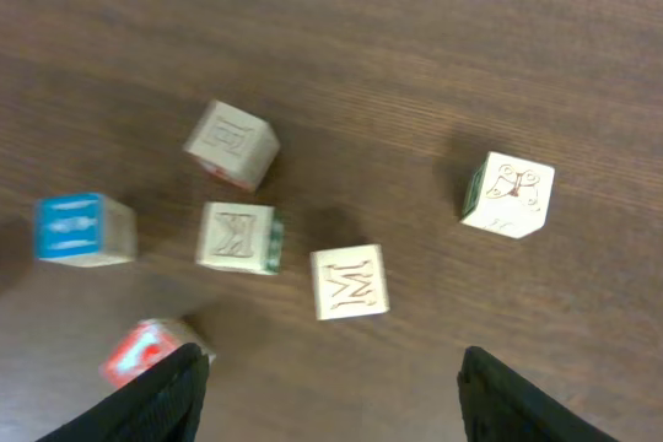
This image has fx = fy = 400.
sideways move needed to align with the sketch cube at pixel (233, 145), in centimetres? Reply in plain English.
It's 4.8 cm left.

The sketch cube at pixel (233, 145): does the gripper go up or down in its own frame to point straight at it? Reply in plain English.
You'd move up.

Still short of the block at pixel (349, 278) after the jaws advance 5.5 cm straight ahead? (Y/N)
Y

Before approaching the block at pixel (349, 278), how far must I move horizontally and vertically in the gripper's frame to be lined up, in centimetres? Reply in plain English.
Go 0.8 cm right and 2.7 cm down.

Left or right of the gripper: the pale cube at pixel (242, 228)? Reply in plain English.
My answer: left.

